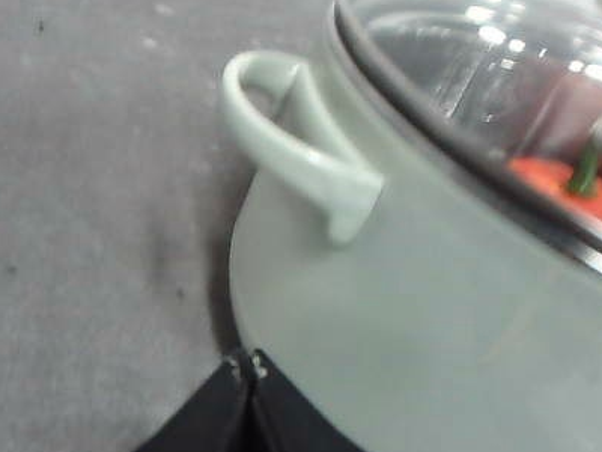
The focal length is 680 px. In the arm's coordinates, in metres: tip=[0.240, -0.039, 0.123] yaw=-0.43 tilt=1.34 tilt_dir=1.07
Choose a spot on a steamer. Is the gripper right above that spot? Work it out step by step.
Steamer: at (461, 324)
Where the gripper would land: below the picture
Error right in the picture ≈ 0.065 m
Error up in the picture ≈ 0.046 m
Picture right, in the arm's axes = (cos(yaw), sin(yaw)) = (cos(-0.43), sin(-0.43)) = (0.909, -0.417)
Picture up, in the arm's axes = (-sin(yaw), cos(yaw)) = (0.417, 0.909)
Move = error right × picture right + error up × picture up = 0.065 × (0.909, -0.417) + 0.046 × (0.417, 0.909) = (0.078, 0.015) m
Goal = tip + move = (0.240, -0.039) + (0.078, 0.015) = (0.318, -0.024) m
Distance to move = √(0.078² + 0.015²) = 0.079 m
Lined up (within 0.02 m)? 0.079 ≥ 0.02, so no
